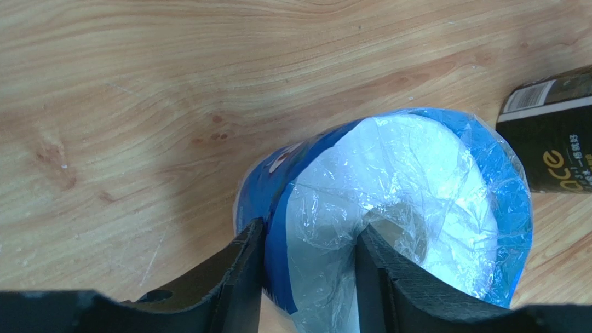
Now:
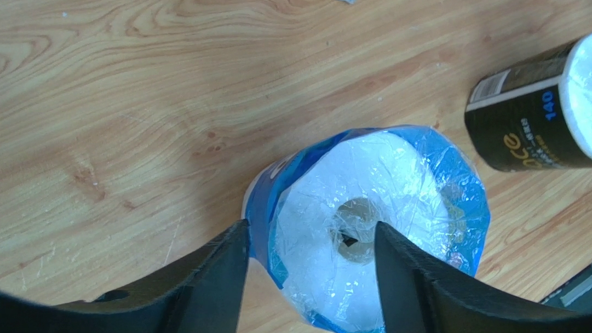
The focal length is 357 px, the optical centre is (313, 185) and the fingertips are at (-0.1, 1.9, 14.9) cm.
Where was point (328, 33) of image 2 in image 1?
[361, 16]
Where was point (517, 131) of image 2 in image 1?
[562, 148]
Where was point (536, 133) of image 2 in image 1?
[587, 152]
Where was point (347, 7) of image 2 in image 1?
out of view
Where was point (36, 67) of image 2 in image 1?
out of view
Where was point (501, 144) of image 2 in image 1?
[539, 162]
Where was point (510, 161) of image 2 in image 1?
[542, 180]
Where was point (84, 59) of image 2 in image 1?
[62, 7]
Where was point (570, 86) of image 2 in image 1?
out of view
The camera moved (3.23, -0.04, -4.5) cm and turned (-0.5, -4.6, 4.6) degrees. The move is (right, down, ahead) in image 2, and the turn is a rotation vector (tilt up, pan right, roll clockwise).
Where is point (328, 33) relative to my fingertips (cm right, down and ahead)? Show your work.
In image 1: (361, 16)
Lens distortion: small
With the camera's turn undone = (361, 16) rotated by (0.5, 4.6, -4.6) degrees = (377, 5)
Shift in x = 377 - 328 = 49 px
Pixels from centre = 377 - 313 = 64 px
Depth = (focal length · move right - pixels from centre · move ahead) / shift = (357 · 3.23 - 64 · (-4.5)) / 49 = (1153.11 - (-288)) / 49 = 1441.11 / 49 = 29.4 cm
Right of the camera = (x - centre x) · depth / focal length = (328 - 313) · 29.4 / 357 = 1.2 cm
Down from the camera = (y - centre y) · depth / focal length = (33 - 185) · 29.4 / 357 = -12.5 cm
From the fingertips = (right, down, depth) - fingertips = (1.2, -12.5, 29.4) - (-0.1, 1.9, 14.9) = (1.3, -14.4, 14.5) cm
Between the fingers? no
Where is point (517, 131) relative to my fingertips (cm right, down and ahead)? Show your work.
In image 1: (562, 148)
Lens distortion: small
With the camera's turn undone = (562, 148) rotated by (0.5, 4.6, -4.6) degrees = (603, 120)
Shift in x = 603 - 517 = 86 px
Pixels from centre = 603 - 313 = 290 px
Depth = (focal length · move right - pixels from centre · move ahead) / shift = (357 · 3.23 - 290 · (-4.5)) / 86 = (1153.11 - (-1305)) / 86 = 2458.11 / 86 = 28.6 cm
Right of the camera ≈ 16.6 cm
Down from the camera ≈ -4.4 cm
From the fingertips = (right, down, depth) - fingertips = (16.6, -4.4, 28.6) - (-0.1, 1.9, 14.9) = (16.7, -6.3, 13.7) cm
Between the fingers? no
